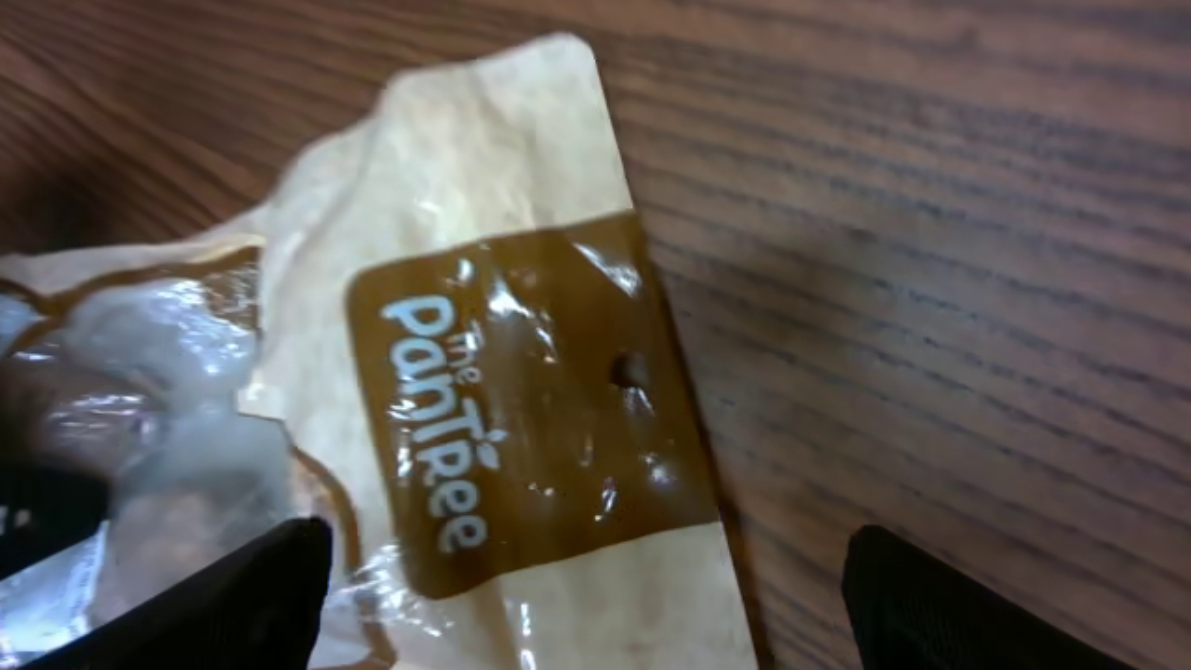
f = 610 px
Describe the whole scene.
A shiny, wrinkled cream packet with a brown label reading "The Pantree" lies on a dark brown wood-grain surface. The packet has a clear-looking section on the left, and the lettering runs sideways down the label. Black gripper fingers show at the bottom of the view, and another dark object is at the left edge.
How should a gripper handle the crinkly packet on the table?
Grip it gently by an edge so that the thin packaging doesn't tear and the contents aren't crushed.
teleop here, will the brown Pantree label located at x=531, y=401 fit between the pads at 100 mm open? True or false?
True.
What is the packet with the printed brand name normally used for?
Holding packaged food
